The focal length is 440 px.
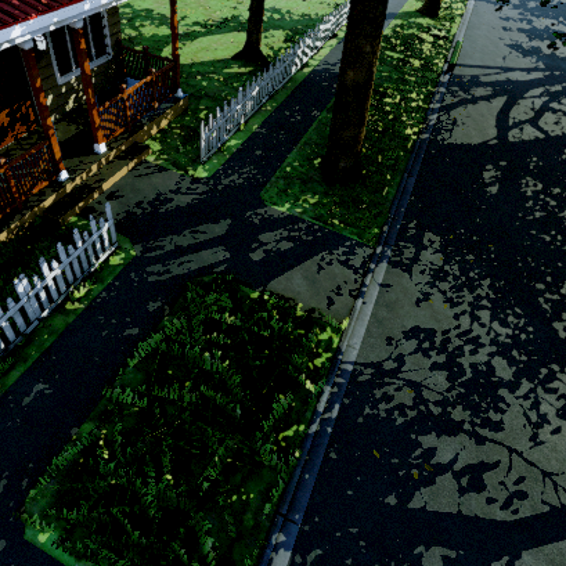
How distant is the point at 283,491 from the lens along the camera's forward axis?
5.97m

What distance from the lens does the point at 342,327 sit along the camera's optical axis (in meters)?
7.69

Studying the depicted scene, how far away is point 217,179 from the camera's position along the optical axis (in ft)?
32.6

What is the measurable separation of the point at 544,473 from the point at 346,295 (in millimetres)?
3784

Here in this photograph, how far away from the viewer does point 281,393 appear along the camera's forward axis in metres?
6.82

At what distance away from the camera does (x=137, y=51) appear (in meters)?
10.9

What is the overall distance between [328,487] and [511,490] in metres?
2.45

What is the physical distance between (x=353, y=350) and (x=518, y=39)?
1908cm

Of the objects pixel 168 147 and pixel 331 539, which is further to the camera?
pixel 168 147

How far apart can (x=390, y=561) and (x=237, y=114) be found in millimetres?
10503

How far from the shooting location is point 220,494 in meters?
5.80

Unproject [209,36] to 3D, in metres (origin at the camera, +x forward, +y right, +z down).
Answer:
(15.33, -2.71, -9.06)

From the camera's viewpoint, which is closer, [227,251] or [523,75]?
[227,251]

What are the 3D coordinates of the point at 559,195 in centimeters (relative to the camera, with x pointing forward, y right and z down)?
(1129, 681, -222)

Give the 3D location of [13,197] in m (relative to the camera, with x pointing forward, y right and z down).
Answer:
(7.58, -4.89, -1.56)

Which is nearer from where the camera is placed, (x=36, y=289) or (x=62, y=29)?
(x=36, y=289)

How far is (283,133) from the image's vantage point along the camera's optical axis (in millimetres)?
11590

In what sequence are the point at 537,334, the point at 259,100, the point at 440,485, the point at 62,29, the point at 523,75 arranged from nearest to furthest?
the point at 440,485 < the point at 537,334 < the point at 62,29 < the point at 259,100 < the point at 523,75

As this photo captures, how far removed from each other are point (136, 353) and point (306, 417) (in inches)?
105

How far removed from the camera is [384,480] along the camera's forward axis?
623cm

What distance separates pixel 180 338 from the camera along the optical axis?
7.10 metres

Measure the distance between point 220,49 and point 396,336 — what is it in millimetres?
12128

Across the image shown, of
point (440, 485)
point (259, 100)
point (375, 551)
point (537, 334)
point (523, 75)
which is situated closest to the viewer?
point (375, 551)
